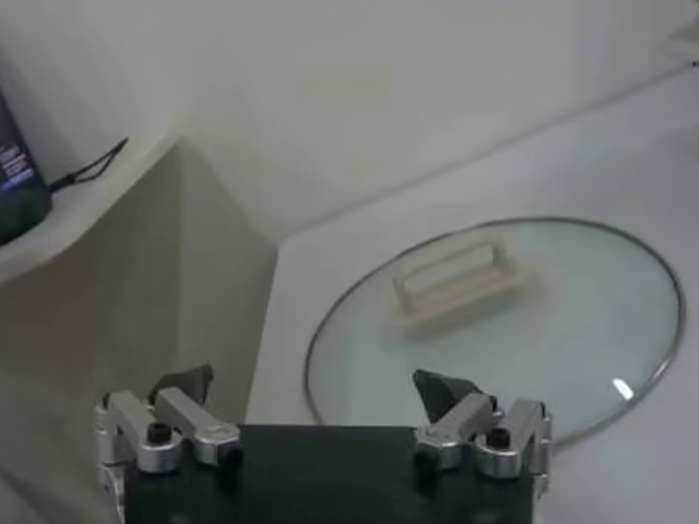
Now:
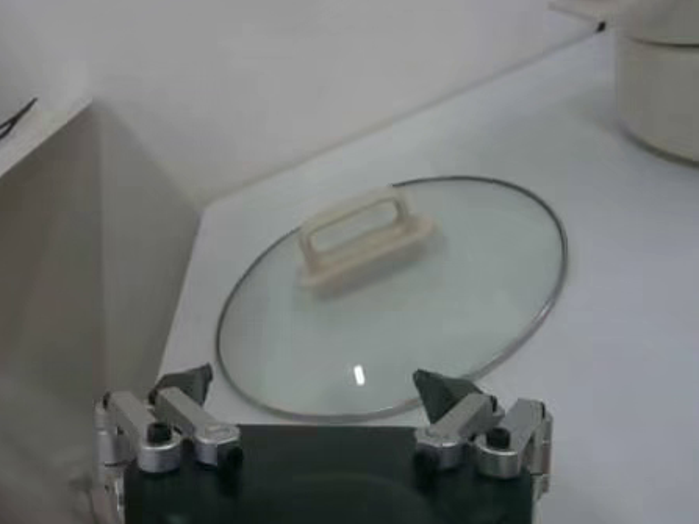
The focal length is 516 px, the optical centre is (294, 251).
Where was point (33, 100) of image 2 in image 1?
[124, 140]
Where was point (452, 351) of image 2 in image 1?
[563, 401]
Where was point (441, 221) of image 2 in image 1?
[536, 263]
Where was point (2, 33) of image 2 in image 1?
[100, 79]
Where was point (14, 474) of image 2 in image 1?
[85, 497]
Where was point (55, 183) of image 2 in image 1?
[140, 217]
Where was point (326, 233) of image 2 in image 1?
[420, 276]
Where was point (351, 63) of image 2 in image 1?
[430, 101]
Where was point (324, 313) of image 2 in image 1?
[418, 355]
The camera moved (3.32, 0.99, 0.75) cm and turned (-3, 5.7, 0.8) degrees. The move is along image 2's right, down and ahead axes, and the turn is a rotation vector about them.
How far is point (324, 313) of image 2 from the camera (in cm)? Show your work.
Same point in image 1: (418, 355)
Lens distortion: small
Without the rotation = (418, 355) rotated by (3, -5.7, -0.8) degrees = (365, 324)
Parallax in x = 365 − 324 = 41 px
Pixels from centre = 365 − 294 = 71 px
Depth = (focal length × move right − pixels from centre × move ahead) / parallax = (516 × 3.32 − 71 × 0.75) / 41 = (1713.12 − 53.25) / 41 = 1659.87 / 41 = 40.5 cm
